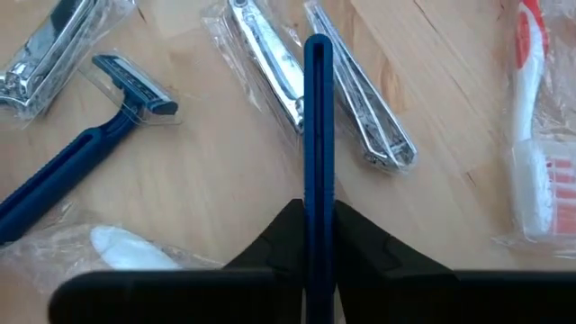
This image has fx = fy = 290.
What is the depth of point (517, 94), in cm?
12.1
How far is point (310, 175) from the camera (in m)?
0.090
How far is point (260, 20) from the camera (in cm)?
13.2
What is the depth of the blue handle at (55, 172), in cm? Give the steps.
Actual span ≈ 1.2 cm
Opposite edges: (47, 163), (71, 188)
Apparent span = √((71 − 47)² + (188 − 163)²) = 35 px
Depth = focal length × actual span / apparent span = 290 × 1.2 / 35 = 9.9 cm
